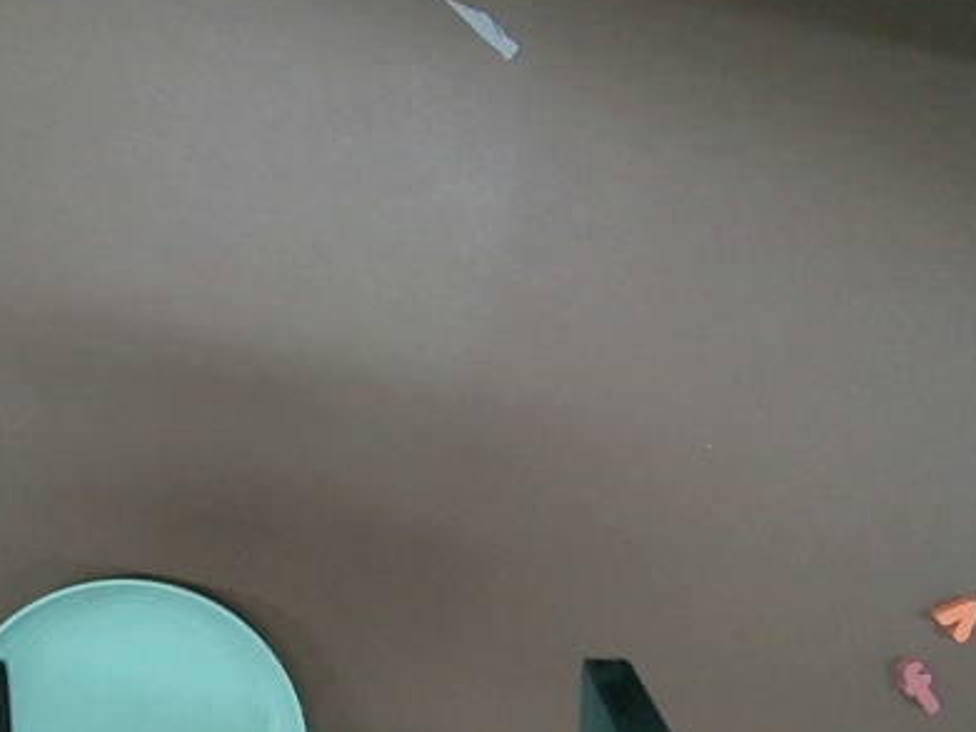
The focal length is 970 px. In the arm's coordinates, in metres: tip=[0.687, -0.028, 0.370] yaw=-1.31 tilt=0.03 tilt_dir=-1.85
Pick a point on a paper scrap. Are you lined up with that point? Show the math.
Paper scrap: at (470, 16)
Where the gripper would land: (327, 359)
Offset right in the image ~ 0.082 m
Offset up in the image ~ 0.186 m
Image right, in the arm's axes = (cos(yaw), sin(yaw)) = (cos(-1.31), sin(-1.31)) = (0.258, -0.966)
Image up, in the arm's axes = (-sin(yaw), cos(yaw)) = (0.966, 0.258)
Move = offset right * image right + offset up * image up = 0.082 * (0.258, -0.966) + 0.186 * (0.966, 0.258) = (0.201, -0.031) m
New position = tip + move = (0.687, -0.028) + (0.201, -0.031) = (0.888, -0.059) m
Length of the move = sqrt(0.201**2 + (-0.031)**2) = 0.203 m
Lined up (within 0.02 m)? 0.203 >= 0.02, so no
